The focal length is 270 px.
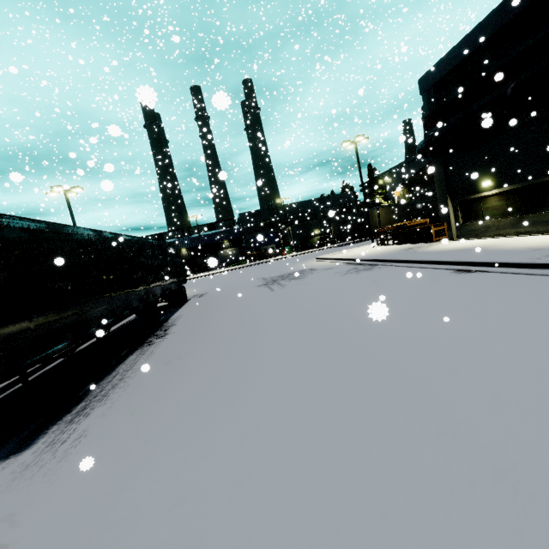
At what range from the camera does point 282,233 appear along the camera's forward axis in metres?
57.1

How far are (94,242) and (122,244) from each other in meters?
1.91

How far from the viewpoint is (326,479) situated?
108 inches

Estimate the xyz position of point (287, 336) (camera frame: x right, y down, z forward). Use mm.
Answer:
(348, 1627, 7180)

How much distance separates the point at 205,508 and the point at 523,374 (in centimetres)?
423

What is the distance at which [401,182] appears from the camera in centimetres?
7188

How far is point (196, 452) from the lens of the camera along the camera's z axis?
11.6ft

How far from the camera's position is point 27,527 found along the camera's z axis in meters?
2.95

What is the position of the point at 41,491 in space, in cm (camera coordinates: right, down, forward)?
(-292, 273, 344)

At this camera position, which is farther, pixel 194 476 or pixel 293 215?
pixel 293 215

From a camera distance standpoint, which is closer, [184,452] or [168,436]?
[184,452]

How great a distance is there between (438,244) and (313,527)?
18408 mm

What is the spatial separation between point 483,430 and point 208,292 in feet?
63.1

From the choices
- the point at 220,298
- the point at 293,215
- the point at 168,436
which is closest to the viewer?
the point at 168,436

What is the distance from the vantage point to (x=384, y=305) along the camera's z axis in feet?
8.26

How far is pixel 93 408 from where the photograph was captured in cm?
544

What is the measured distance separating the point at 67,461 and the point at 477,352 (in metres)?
6.47

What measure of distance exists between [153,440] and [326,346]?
11.9 ft

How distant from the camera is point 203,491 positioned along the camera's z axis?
9.55 ft

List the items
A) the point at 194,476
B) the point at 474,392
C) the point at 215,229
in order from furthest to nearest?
the point at 215,229, the point at 474,392, the point at 194,476

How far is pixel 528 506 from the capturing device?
2121 mm

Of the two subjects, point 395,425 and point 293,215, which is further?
point 293,215

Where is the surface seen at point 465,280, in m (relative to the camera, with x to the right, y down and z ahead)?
(6.19, 0.18, 8.90)
